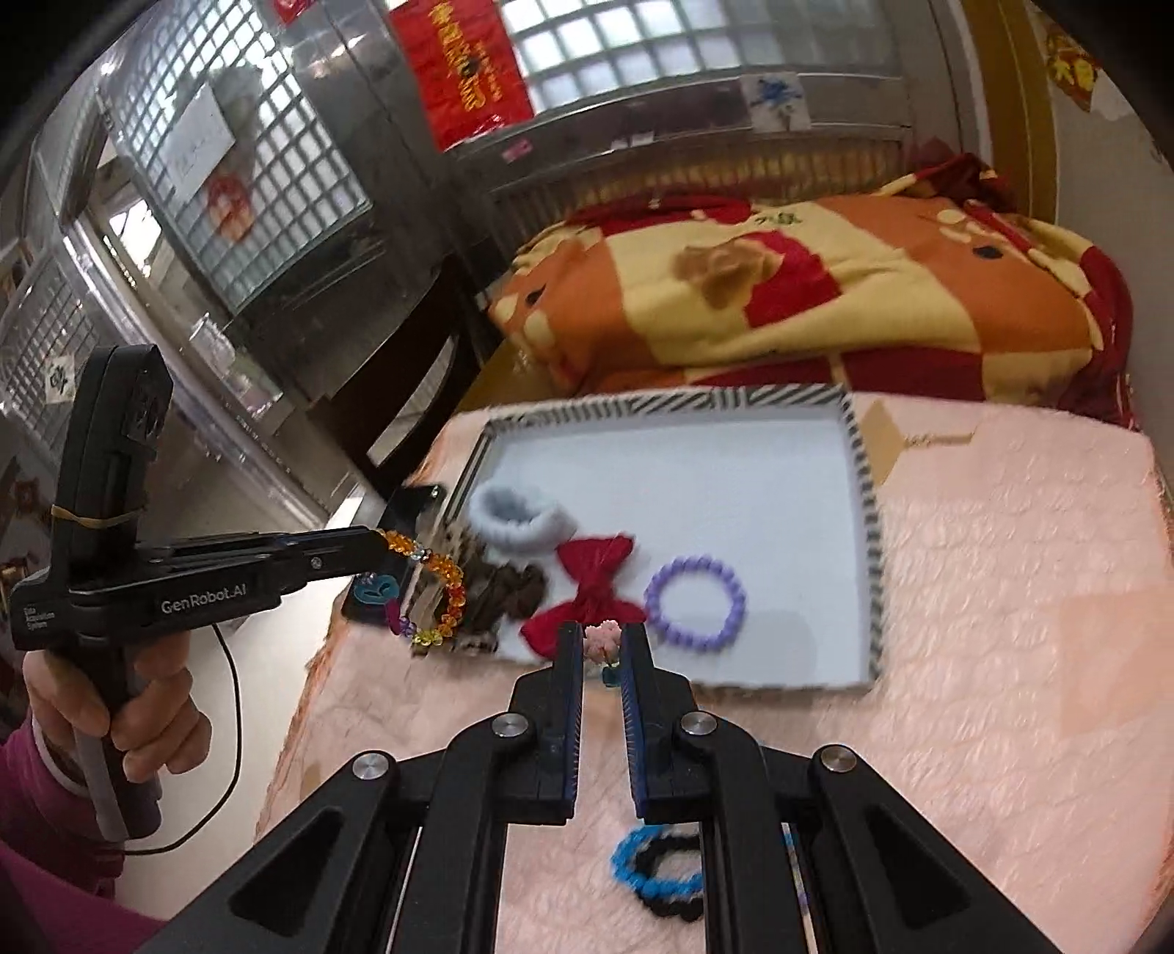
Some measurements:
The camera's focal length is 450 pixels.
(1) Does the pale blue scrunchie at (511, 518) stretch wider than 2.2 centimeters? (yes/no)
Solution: Yes
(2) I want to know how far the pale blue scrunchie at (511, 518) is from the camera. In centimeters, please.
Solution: Around 34.8 centimeters
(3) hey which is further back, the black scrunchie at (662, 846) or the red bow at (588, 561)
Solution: The red bow
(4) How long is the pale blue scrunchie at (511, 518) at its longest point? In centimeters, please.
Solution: Around 8.4 centimeters
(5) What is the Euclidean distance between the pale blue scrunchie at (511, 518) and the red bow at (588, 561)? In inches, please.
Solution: Around 2.9 inches
